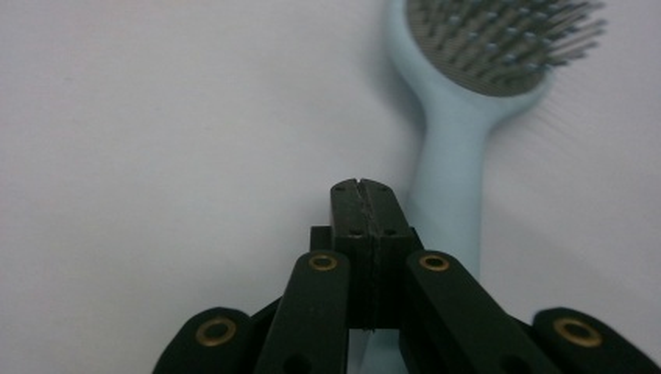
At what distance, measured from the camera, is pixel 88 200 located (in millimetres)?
109

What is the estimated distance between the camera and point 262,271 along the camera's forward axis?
109 millimetres

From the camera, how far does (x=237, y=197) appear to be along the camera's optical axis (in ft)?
0.380

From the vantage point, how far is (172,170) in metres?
0.116

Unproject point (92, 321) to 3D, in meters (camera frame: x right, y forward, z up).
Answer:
(-0.069, 0.098, -0.039)

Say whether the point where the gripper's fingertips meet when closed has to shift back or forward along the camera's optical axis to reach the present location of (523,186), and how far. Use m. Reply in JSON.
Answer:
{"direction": "forward", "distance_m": 0.019}

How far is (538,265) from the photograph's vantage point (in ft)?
0.399

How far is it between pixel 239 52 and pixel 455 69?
8.4cm

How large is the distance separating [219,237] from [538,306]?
0.366ft

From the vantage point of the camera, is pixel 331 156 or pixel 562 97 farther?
pixel 562 97

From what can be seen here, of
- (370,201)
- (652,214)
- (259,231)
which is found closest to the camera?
(370,201)

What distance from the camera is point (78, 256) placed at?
0.103m

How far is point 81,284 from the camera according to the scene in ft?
0.331

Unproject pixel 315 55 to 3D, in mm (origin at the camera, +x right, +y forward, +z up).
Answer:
(-6, 140, 54)

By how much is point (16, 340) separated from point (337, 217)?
9.7 cm

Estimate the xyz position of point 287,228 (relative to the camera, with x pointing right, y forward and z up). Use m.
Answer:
(-0.014, 0.114, -0.014)

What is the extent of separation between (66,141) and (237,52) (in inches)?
2.71

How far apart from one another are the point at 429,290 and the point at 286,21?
0.416 ft

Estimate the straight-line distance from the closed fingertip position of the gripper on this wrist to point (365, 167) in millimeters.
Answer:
20

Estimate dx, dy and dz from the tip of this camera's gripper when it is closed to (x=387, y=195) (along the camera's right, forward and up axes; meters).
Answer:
(0.007, -0.021, 0.004)

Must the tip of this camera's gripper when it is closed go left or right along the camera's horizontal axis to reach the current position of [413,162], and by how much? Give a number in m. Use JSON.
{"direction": "right", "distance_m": 0.023}

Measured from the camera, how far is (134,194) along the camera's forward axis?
4.40 inches

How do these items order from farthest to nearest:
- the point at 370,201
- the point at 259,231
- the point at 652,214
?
1. the point at 652,214
2. the point at 259,231
3. the point at 370,201

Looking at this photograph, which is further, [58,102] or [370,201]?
[58,102]

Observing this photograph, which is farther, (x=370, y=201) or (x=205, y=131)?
(x=205, y=131)

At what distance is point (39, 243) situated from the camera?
0.338ft
